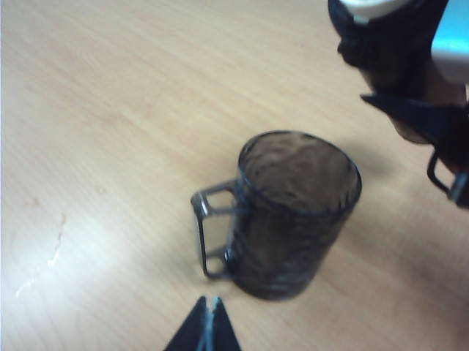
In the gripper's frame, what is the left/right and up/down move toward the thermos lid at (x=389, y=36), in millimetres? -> You'd move 81 mm right and 60 mm up.
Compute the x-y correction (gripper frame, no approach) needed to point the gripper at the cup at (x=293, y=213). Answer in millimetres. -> Shift 36 mm right and 23 mm down.
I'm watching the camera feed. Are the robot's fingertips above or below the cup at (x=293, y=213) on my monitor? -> In the camera image, the robot's fingertips are below the cup at (x=293, y=213).
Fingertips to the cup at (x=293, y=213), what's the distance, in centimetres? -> 9.1 cm, roughly.
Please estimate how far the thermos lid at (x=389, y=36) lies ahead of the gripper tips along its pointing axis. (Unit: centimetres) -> The thermos lid at (x=389, y=36) is 11.2 cm ahead.
